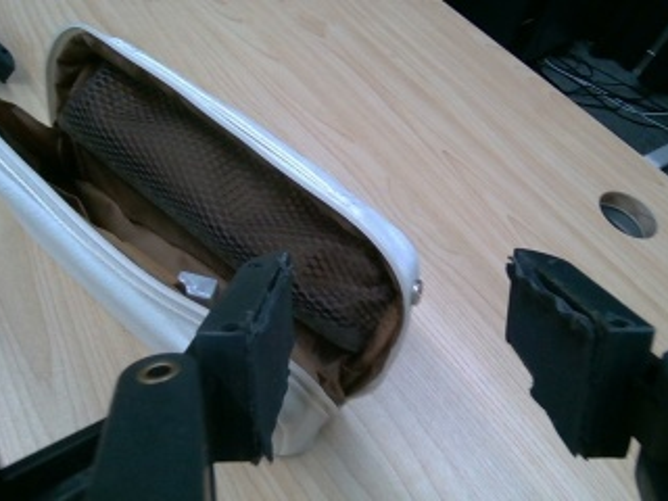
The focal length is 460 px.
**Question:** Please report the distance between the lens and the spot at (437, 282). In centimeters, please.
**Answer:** Approx. 28 cm.

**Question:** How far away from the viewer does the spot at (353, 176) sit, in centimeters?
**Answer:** Approx. 33 cm.

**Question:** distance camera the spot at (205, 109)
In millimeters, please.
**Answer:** Approx. 190 mm.

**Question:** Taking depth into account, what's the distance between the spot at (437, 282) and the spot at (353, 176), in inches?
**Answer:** Approx. 4 in.

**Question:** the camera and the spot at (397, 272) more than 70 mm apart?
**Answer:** Yes.

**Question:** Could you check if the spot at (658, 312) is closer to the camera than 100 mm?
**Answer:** No.

